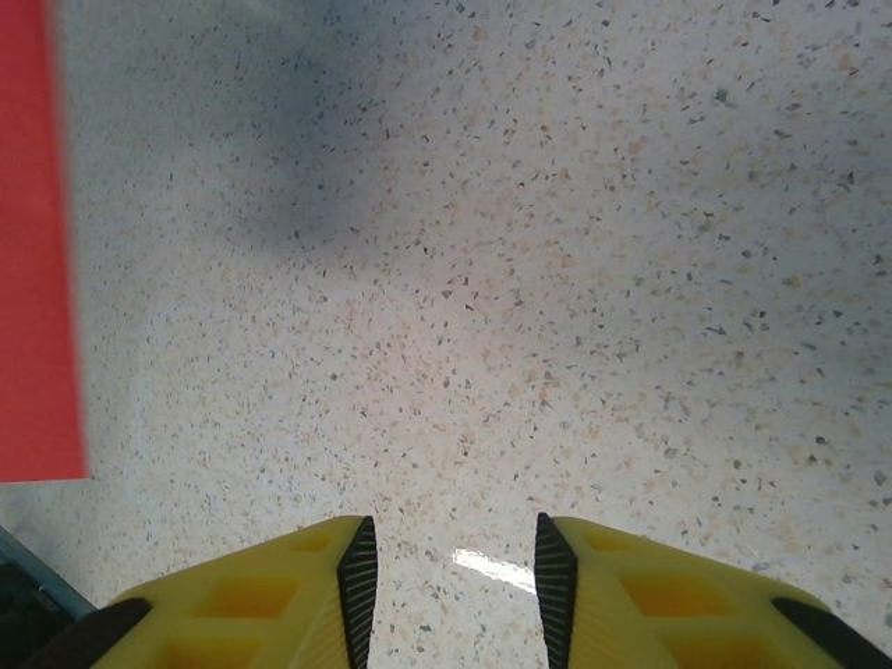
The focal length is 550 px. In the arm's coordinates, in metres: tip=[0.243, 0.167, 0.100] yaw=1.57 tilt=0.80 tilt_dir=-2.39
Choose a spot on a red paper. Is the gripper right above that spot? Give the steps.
Red paper: at (42, 449)
Spot straight below the gripper: (630, 472)
Gap right in the image ≈ -0.118 m
Gap up in the image ≈ 0.012 m
Image right, in the arm's axes = (cos(yaw), sin(yaw)) = (cos(1.57), sin(1.57)) = (0.001, 1.000)
Image up, in the arm's axes = (-sin(yaw), cos(yaw)) = (-1.000, 0.001)
Move = gap right × image right + gap up × image up = -0.118 × (0.001, 1.000) + 0.012 × (-1.000, 0.001) = (-0.012, -0.118) m
Target = tip + move = (0.243, 0.167) + (-0.012, -0.118) = (0.231, 0.049) m
Length of the move = √((-0.012)² + (-0.118)²) = 0.119 m
Lined up (within 0.02 m)? 0.119 ≥ 0.02, so no
